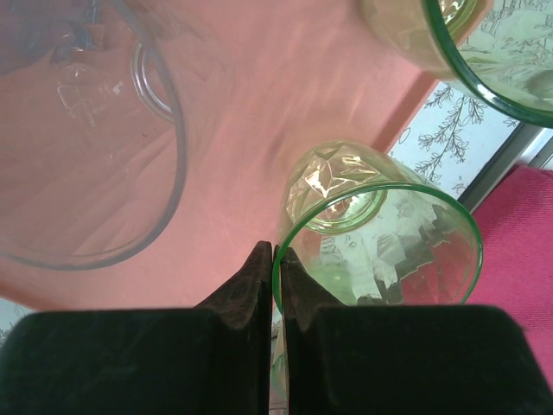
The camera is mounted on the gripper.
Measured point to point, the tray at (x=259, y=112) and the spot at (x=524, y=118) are 159 millimeters apart.
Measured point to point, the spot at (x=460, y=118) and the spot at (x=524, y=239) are 83 millimeters apart.
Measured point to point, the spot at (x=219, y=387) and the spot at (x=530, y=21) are 239 millimeters apart.
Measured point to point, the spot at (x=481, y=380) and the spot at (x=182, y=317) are 28 millimeters apart.
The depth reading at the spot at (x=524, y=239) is 203 millimeters.
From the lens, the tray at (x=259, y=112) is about 213 millimeters away.
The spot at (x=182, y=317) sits 33 millimeters from the camera.
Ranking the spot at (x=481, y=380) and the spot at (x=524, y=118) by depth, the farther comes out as the spot at (x=524, y=118).
